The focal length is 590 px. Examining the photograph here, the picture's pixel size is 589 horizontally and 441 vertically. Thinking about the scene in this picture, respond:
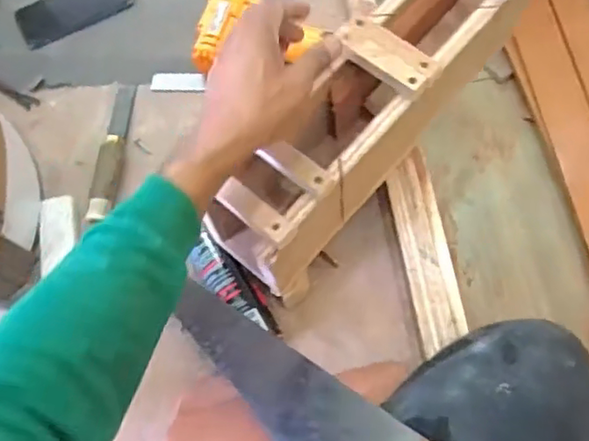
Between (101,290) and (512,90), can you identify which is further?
(512,90)

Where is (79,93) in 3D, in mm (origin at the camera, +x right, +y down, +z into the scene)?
(-272, -161, 776)

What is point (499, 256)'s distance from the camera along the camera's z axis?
3.305ft

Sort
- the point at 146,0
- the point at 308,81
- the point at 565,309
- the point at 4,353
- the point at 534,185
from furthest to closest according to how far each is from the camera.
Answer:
the point at 534,185 → the point at 565,309 → the point at 146,0 → the point at 308,81 → the point at 4,353

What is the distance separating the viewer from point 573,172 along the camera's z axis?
1.00 meters

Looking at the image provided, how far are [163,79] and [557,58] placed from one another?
711 mm

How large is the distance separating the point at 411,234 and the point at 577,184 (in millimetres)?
510

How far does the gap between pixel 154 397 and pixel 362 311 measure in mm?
239

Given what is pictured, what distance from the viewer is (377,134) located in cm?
55.3

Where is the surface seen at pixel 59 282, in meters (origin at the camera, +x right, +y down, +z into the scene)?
(-0.154, 0.041, 0.402)

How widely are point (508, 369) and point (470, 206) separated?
600 mm

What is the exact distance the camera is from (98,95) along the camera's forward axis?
0.78m

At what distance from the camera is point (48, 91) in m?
0.79

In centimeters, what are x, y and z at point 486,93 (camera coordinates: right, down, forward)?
(37.7, -24.8, 113.9)

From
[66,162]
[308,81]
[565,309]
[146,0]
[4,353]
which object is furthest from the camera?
[565,309]

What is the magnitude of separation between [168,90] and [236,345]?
372mm

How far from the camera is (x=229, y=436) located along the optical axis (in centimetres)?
61.1

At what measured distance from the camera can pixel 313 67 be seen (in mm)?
499

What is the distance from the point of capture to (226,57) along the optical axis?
0.49m

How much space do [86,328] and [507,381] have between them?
32.6 cm

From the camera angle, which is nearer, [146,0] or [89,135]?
[89,135]

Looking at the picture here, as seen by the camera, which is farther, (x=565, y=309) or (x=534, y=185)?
(x=534, y=185)

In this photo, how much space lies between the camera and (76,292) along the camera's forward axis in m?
0.40
